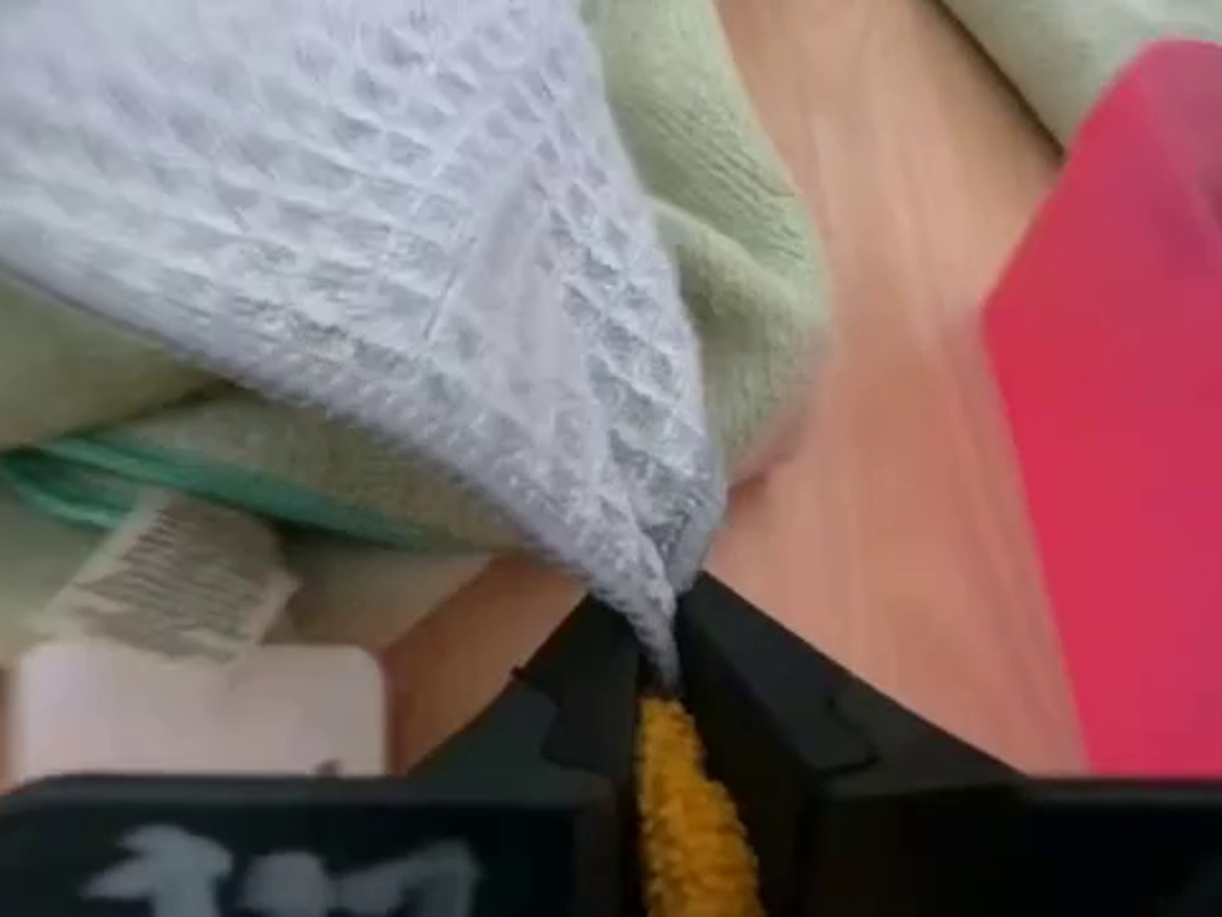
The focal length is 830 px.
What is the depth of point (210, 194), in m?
0.08
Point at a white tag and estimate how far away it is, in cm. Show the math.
Location: (176, 594)
Opposite edges: (158, 653), (187, 498)
Apparent size = sqrt((187 - 158)^2 + (653 - 498)^2) = 158 px
Actual size: about 2.2 cm
Distance from the camera = focal length * actual size / apparent size = 830 * 2.2 / 158 = 11.6 cm
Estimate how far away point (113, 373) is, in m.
0.11
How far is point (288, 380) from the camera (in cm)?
7.7
